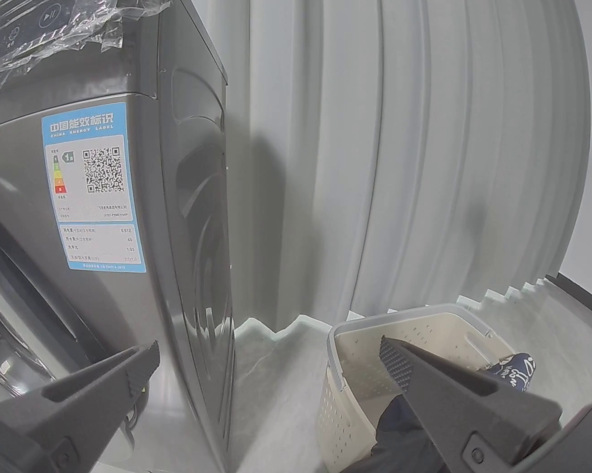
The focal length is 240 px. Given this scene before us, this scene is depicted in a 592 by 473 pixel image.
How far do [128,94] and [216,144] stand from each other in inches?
10.86

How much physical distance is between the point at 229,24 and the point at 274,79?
200 mm

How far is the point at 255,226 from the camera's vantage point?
759 millimetres

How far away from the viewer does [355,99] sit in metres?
0.622

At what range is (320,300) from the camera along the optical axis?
90.2 cm

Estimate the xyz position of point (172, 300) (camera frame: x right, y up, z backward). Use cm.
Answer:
(-9.5, -5.2, -16.5)

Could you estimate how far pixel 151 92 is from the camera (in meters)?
0.113

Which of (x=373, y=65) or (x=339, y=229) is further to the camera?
(x=339, y=229)

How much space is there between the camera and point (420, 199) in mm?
834

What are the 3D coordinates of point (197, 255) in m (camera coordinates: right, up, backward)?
(-0.108, -0.021, -0.244)

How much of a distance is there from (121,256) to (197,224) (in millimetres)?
116

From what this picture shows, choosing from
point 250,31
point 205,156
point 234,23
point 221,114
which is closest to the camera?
point 205,156

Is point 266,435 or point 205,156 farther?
point 266,435

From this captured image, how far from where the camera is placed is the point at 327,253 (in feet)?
2.714

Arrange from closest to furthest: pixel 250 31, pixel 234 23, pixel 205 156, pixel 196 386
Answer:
pixel 196 386, pixel 205 156, pixel 234 23, pixel 250 31

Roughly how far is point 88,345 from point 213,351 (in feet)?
0.637

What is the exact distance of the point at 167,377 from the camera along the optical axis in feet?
0.597

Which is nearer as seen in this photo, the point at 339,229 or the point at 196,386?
the point at 196,386

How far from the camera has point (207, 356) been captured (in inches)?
10.94

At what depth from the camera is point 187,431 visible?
230 mm

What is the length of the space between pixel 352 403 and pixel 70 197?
41.2 centimetres

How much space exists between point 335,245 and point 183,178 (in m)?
0.664

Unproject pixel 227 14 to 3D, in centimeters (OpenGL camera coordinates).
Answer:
(-16.3, 59.2, -45.3)
